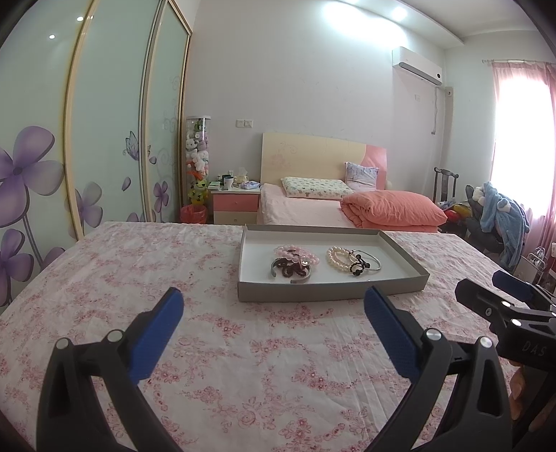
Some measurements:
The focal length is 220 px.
1. Is the spot at pixel <161, 177> less than 100in away from where the picture was taken? (Y/N)
Y
2. Compute the depth of the spot at pixel <443, 268> in camera coordinates. Answer in a sentence.
In camera coordinates, the spot at pixel <443, 268> has a depth of 15.9in.
3. For this image, is the spot at pixel <289, 137> less than 100in away from the camera? (Y/N)
Y
4. What depth does the camera see the spot at pixel <155, 264> at? Use a full sentence.
The distance between the camera and the spot at pixel <155, 264> comes out to 13.8in.
5. Taking the spot at pixel <157, 289> as the reference, how far behind it is the spot at pixel <116, 143> in depth? Answer in a sentence.
Measured from the camera, the spot at pixel <116, 143> sits behind the spot at pixel <157, 289> by 26.7in.
6. How far does the camera sit from the spot at pixel <372, 403>? Answer in a sentence.
The spot at pixel <372, 403> appears at a camera distance of 6.0in.
